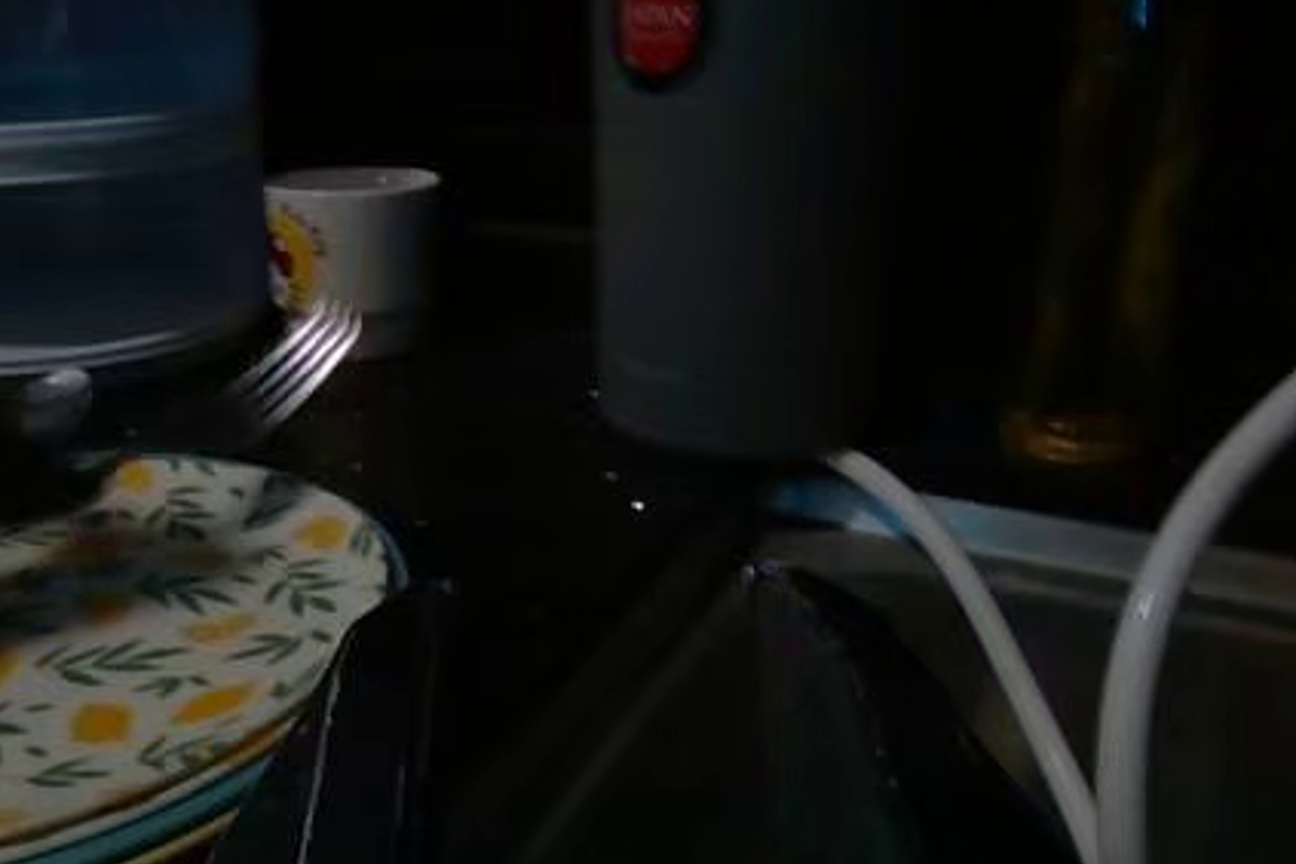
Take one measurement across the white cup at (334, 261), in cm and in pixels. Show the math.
True span ≈ 7.3 cm
Edges: (274, 261), (430, 261)
Span in pixels = 430 − 274 = 156 px
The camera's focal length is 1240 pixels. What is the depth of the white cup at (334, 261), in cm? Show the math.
Depth = focal length × true span / span in pixels = 1240 × 7.3 / 156 = 58.0 cm
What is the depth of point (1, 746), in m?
0.261
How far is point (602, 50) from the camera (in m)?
0.460
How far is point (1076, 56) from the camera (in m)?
0.425
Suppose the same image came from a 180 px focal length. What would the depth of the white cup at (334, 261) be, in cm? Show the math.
Depth = focal length × true span / span in pixels = 180 × 7.3 / 156 = 8.4 cm
